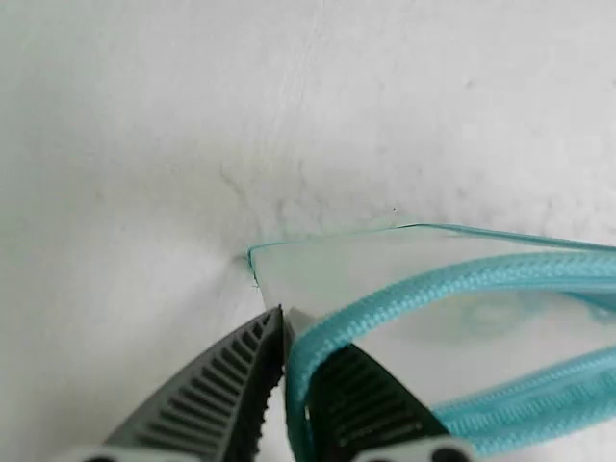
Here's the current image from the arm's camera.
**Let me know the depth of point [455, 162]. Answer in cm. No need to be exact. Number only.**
31

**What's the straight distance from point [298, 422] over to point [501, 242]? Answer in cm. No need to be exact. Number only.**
24

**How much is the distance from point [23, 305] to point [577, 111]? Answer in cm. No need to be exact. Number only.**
41

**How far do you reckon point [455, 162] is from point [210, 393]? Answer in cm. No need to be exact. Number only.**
27

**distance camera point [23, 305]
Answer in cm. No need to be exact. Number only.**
29

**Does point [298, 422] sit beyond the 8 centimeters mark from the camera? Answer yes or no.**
Yes.

